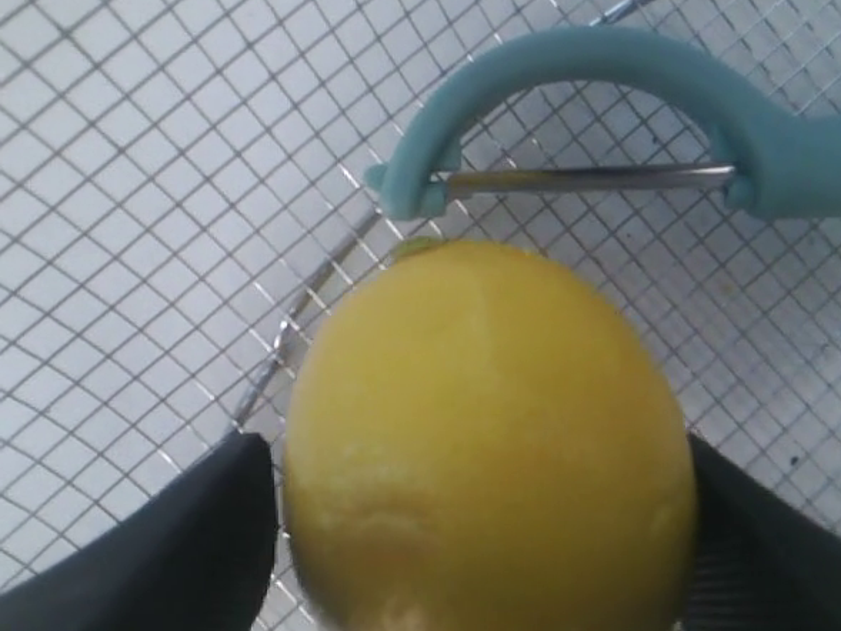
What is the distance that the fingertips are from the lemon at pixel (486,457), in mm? About 30 mm.
